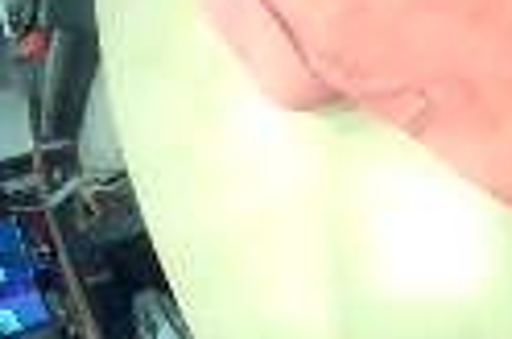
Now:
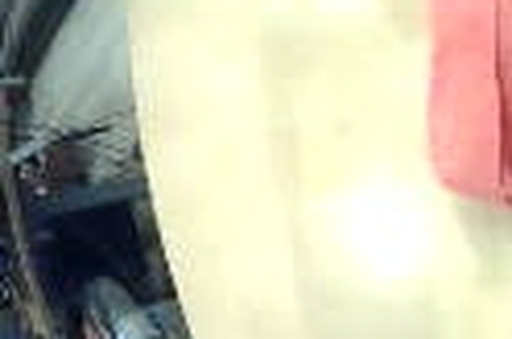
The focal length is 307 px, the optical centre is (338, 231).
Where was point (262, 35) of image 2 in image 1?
[166, 17]
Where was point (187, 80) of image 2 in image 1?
[134, 76]
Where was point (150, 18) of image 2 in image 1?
[110, 41]
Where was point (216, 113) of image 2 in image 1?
[152, 93]
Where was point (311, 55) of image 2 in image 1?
[193, 14]
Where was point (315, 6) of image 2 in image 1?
out of view
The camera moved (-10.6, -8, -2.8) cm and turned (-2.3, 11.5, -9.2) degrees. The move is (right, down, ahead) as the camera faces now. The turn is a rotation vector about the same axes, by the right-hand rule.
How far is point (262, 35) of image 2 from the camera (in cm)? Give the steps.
Match in image 1: (166, 17)
Lens distortion: too large to triangulate
Depth by eye ≈ 21.3 cm
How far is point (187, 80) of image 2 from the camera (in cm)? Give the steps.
Match in image 1: (134, 76)
Lens distortion: too large to triangulate
Depth by eye ≈ 25.7 cm
